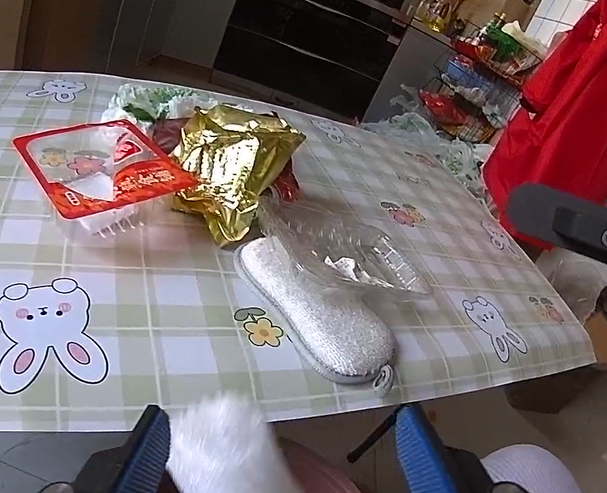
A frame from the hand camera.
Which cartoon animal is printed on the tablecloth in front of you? The tablecloth is printed with white cartoon bunnies.
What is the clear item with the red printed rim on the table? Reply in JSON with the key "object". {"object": "plastic food tray"}
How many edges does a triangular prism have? A triangular prism has nine edges.
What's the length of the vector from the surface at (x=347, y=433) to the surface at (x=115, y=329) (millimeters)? 721 mm
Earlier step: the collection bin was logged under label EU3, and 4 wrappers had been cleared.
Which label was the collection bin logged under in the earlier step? The collection bin was logged under label EU3.
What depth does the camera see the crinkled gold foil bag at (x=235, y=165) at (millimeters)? 378 mm
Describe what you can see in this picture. A table with a checked, cartoon-print cloth holds clear plastic trays, a crumpled gold wrapper, a silvery padded item and some plastic bags, with a kitchen area behind it and gripper fingers at the bottom edge.
